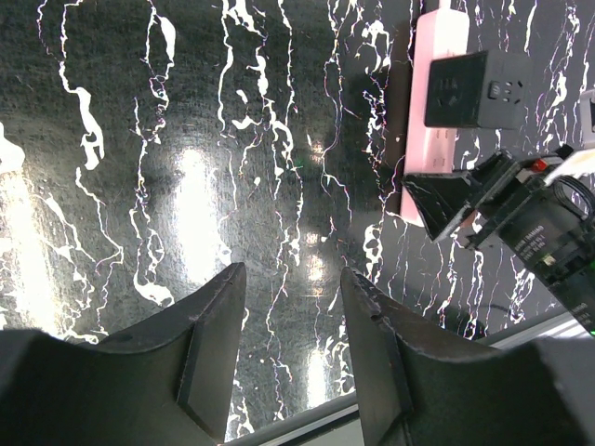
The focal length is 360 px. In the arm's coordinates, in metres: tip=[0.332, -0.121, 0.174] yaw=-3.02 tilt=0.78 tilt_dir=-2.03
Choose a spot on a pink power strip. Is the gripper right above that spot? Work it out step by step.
Pink power strip: at (442, 28)
Spot straight below the gripper: (197, 207)
Offset right in the image ≈ 0.218 m
Offset up in the image ≈ 0.154 m
Image right, in the arm's axes = (cos(yaw), sin(yaw)) = (cos(-3.02), sin(-3.02)) = (-0.993, -0.121)
Image up, in the arm's axes = (-sin(yaw), cos(yaw)) = (0.121, -0.993)
Move = offset right × image right + offset up × image up = 0.218 × (-0.993, -0.121) + 0.154 × (0.121, -0.993) = (-0.198, -0.179) m
Target = tip + move = (0.332, -0.121) + (-0.198, -0.179) = (0.134, -0.300) m
Length of the move = √((-0.198)² + (-0.179)²) = 0.267 m
Lined up (within 0.02 m)? 0.267 ≥ 0.02, so no
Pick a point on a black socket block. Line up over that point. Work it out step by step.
Black socket block: at (478, 88)
Spot straight below the gripper: (197, 207)
Offset right in the image ≈ 0.203 m
Offset up in the image ≈ 0.095 m
Image right, in the arm's axes = (cos(yaw), sin(yaw)) = (cos(-3.02), sin(-3.02)) = (-0.993, -0.121)
Image up, in the arm's axes = (-sin(yaw), cos(yaw)) = (0.121, -0.993)
Move = offset right × image right + offset up × image up = 0.203 × (-0.993, -0.121) + 0.095 × (0.121, -0.993) = (-0.190, -0.119) m
Target = tip + move = (0.332, -0.121) + (-0.190, -0.119) = (0.142, -0.240) m
Length of the move = √((-0.190)² + (-0.119)²) = 0.224 m
Lined up already (within 0.02 m)? 0.224 ≥ 0.02, so no
